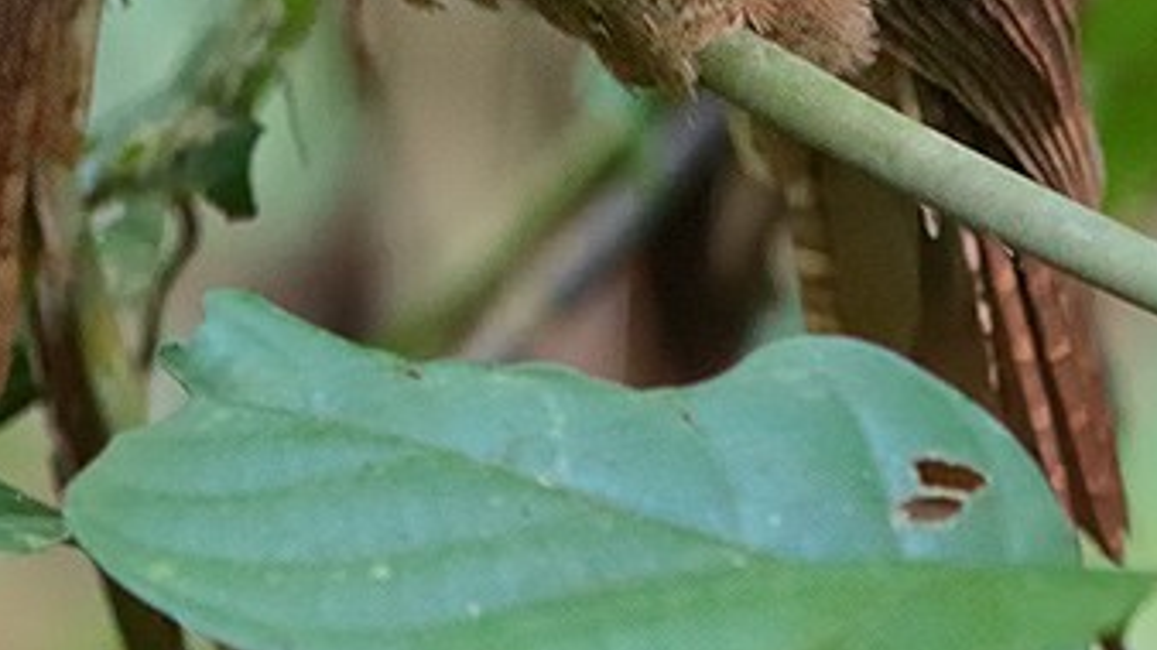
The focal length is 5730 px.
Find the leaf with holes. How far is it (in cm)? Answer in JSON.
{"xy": [528, 487], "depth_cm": 68.3}
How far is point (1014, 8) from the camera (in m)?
0.89
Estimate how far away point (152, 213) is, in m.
0.94
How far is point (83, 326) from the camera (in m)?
0.89
